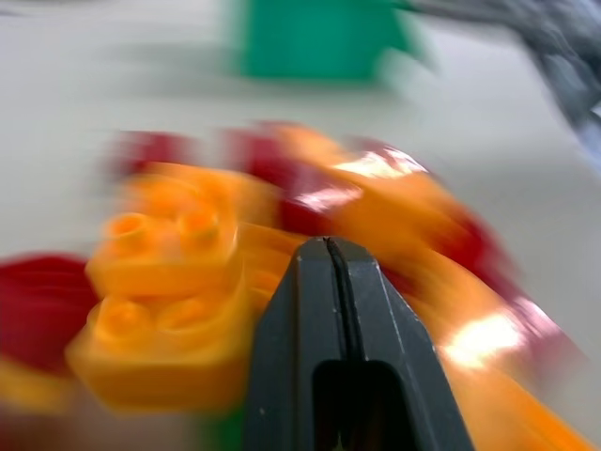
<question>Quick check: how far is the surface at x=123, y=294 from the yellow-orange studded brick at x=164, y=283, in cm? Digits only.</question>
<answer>1.1</answer>
